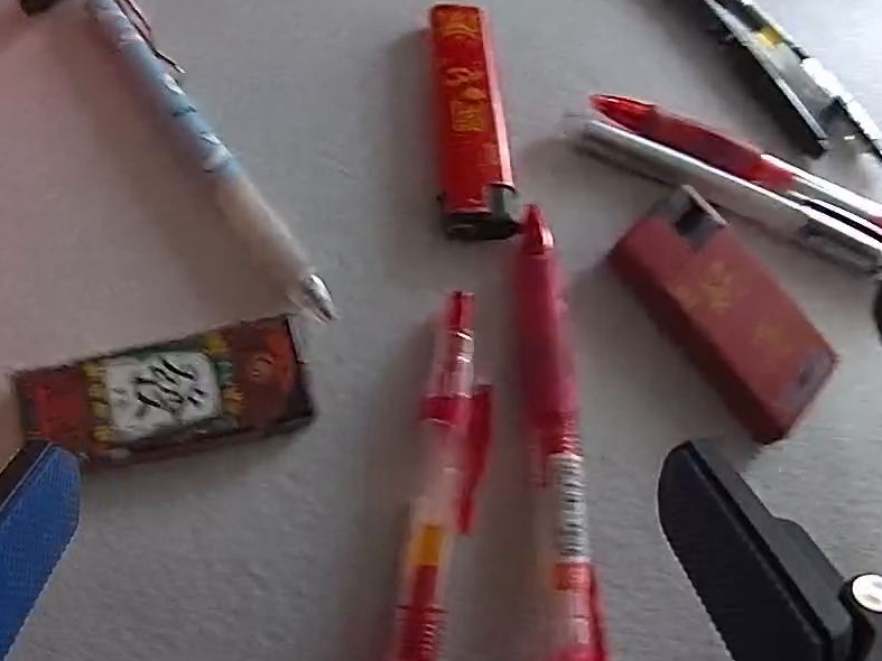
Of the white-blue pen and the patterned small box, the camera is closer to the patterned small box.
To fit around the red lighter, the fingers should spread 2.0 centimeters.
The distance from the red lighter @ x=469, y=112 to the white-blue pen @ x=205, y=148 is 7.0 centimeters.
